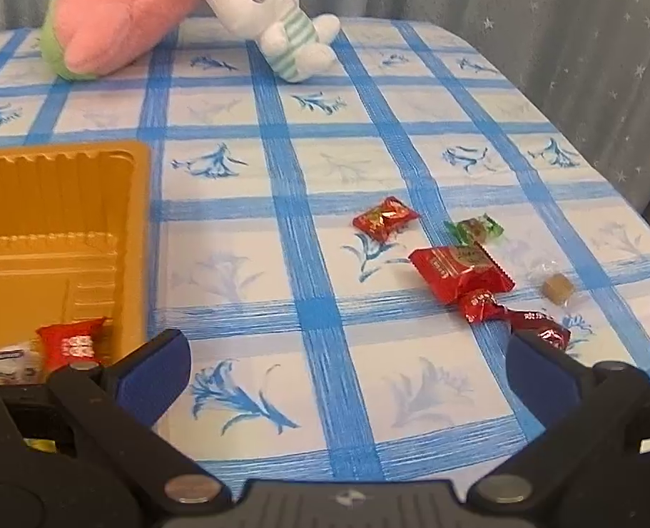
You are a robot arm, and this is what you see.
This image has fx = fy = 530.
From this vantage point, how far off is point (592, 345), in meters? The camera is 0.352 meters from point (592, 345).
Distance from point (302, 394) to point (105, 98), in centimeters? ~39.8 centimeters
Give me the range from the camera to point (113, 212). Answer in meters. 0.374 meters from the camera.
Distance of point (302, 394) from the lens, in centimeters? Its depth is about 31.1 centimeters.
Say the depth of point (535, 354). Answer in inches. Somewhere near 4.6 inches.
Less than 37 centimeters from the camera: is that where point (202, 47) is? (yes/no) No.
